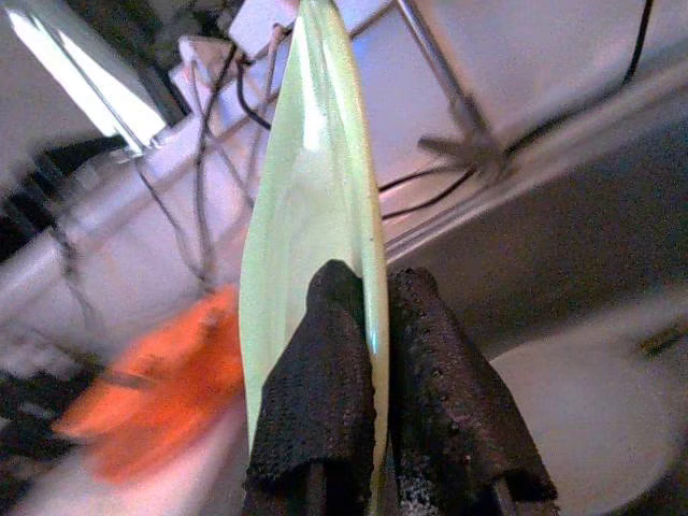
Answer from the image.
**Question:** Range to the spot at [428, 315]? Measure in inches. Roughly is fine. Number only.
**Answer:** 3

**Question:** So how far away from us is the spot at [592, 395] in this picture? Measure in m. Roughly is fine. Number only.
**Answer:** 0.37

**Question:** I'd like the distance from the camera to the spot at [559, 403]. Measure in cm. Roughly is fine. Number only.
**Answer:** 38

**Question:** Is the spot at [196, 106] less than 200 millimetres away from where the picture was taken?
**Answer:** No.

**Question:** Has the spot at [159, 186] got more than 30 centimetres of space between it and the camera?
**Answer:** Yes.

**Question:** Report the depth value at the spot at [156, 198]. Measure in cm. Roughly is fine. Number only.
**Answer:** 56

